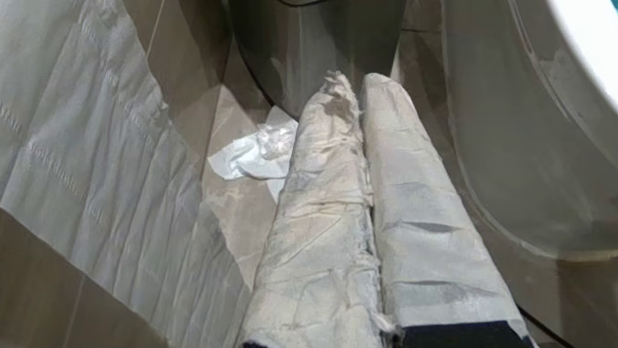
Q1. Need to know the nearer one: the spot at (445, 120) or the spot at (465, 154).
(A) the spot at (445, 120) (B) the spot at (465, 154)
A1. B

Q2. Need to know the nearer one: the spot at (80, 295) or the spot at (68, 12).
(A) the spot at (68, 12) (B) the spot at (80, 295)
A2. A

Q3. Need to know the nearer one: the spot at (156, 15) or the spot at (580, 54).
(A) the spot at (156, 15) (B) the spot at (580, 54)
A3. B

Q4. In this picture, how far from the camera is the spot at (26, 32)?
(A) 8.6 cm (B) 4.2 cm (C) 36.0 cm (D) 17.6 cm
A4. D

